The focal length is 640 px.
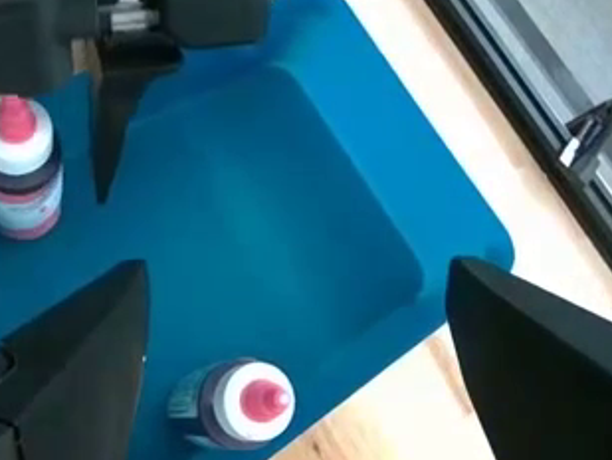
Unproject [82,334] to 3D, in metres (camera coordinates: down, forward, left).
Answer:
(0.012, 0.075, 0.026)

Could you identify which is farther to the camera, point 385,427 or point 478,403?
point 385,427

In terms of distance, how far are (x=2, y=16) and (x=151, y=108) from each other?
0.214m

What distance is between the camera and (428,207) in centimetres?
36.8

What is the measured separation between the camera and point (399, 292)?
38.3cm

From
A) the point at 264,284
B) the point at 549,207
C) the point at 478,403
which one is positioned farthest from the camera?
the point at 549,207

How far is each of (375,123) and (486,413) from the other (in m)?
0.285

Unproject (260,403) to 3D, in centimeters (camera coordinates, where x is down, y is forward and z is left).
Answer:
(6.1, 23.3, 1.7)

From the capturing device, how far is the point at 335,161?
0.392m

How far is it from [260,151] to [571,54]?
167.9 centimetres

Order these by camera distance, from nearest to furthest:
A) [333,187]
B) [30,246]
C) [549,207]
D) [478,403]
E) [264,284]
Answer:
1. [478,403]
2. [30,246]
3. [264,284]
4. [333,187]
5. [549,207]

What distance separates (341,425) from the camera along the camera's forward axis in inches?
13.62

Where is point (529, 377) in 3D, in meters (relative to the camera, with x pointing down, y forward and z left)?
(0.019, 0.086, -0.028)

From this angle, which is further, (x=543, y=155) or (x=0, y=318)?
(x=543, y=155)

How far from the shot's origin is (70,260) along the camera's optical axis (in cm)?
31.9

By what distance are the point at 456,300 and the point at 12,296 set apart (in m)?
0.259

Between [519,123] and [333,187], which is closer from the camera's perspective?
[333,187]

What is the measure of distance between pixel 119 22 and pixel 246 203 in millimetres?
165

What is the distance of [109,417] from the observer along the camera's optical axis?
8.4 cm

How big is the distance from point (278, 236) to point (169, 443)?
0.122m

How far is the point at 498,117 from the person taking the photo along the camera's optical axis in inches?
17.83

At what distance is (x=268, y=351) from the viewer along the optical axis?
1.126 feet

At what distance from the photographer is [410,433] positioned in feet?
1.175
